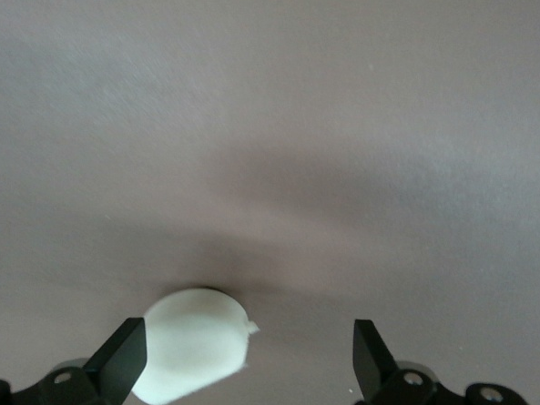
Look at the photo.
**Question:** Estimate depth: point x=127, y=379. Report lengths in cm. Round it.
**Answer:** 13 centimetres

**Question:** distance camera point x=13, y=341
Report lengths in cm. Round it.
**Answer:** 20 centimetres

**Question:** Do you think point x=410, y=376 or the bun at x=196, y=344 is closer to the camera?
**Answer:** point x=410, y=376

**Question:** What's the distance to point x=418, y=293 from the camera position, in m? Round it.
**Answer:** 0.20 metres

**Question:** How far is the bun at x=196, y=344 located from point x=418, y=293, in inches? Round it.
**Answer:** 5 inches

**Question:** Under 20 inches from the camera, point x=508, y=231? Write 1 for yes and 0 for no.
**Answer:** 1

